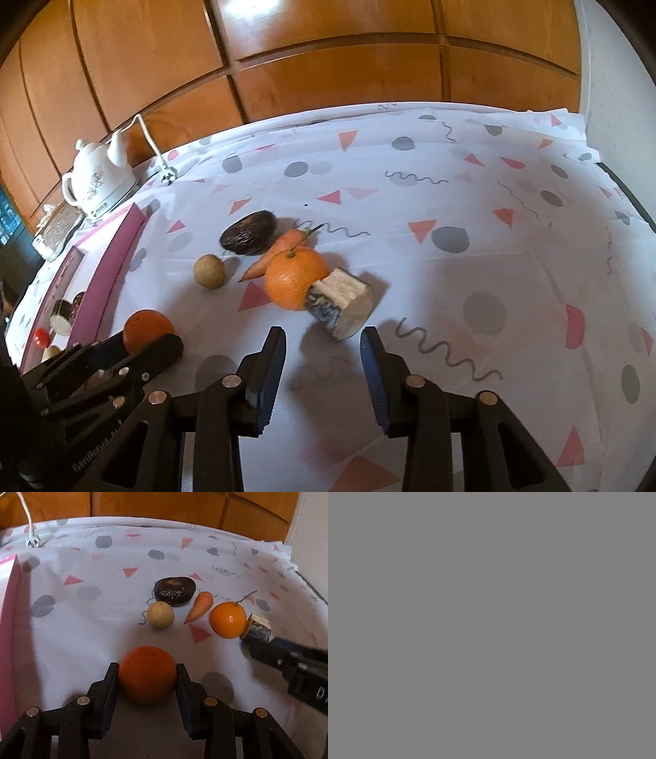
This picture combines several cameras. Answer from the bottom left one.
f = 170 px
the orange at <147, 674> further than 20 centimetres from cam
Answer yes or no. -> no
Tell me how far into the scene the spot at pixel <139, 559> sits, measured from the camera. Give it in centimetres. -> 26.5 centimetres
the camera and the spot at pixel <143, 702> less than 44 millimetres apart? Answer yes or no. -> no
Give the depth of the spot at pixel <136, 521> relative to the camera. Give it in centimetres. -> 37.7 centimetres
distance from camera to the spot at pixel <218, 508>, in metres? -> 0.421 metres
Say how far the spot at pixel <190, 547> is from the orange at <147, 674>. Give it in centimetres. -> 29.7 centimetres
